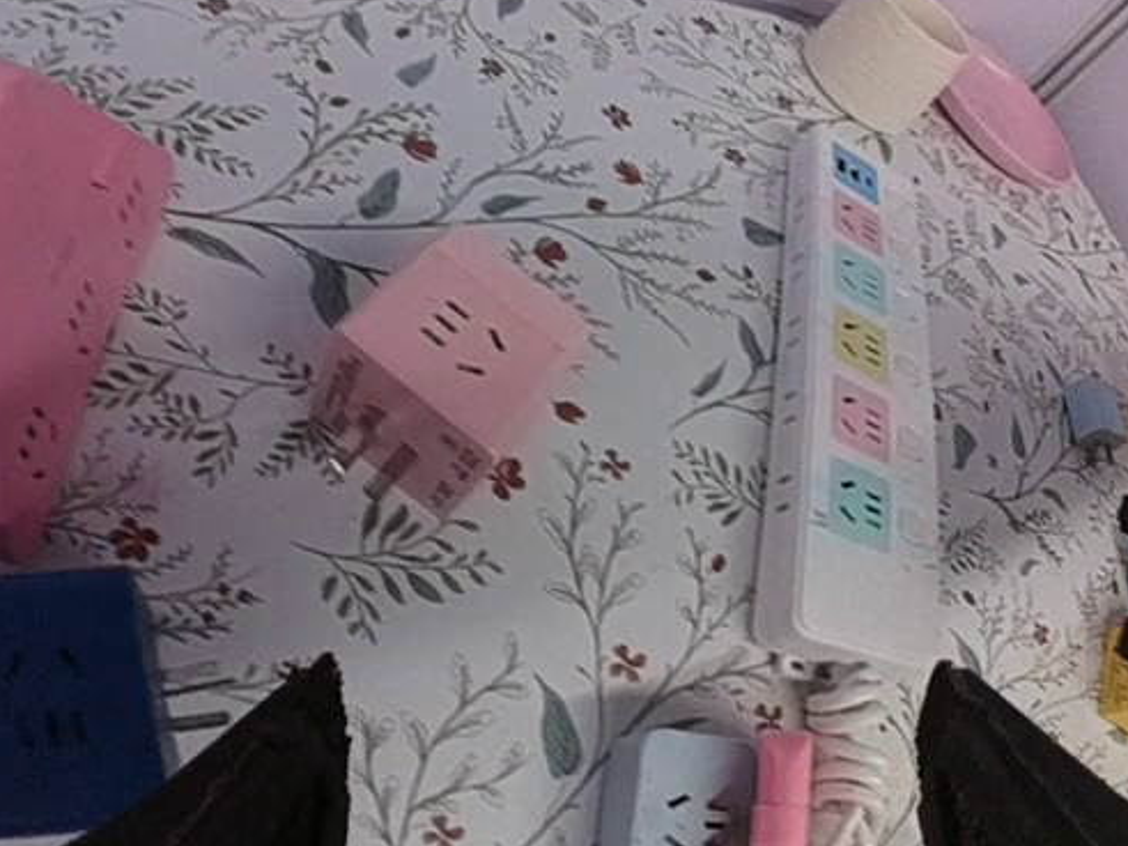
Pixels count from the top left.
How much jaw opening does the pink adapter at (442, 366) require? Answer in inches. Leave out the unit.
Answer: 2.2
